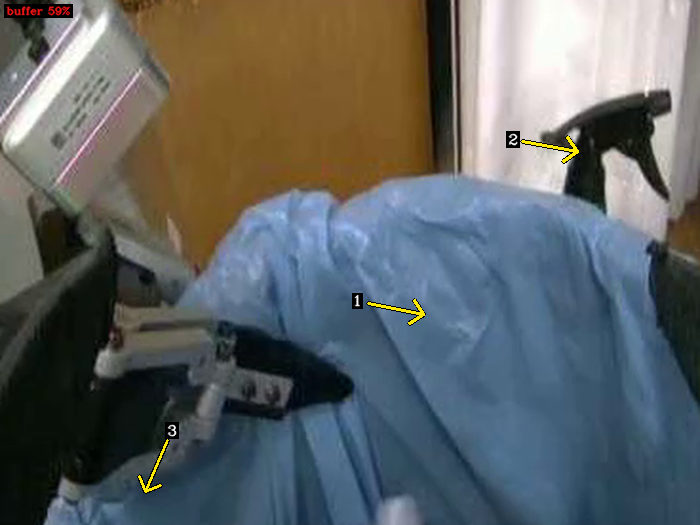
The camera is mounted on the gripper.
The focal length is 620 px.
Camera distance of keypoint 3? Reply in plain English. I'd say 207 mm.
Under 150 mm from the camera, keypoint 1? No.
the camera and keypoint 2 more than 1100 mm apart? No.
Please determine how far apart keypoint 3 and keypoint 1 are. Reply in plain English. About 105 mm.
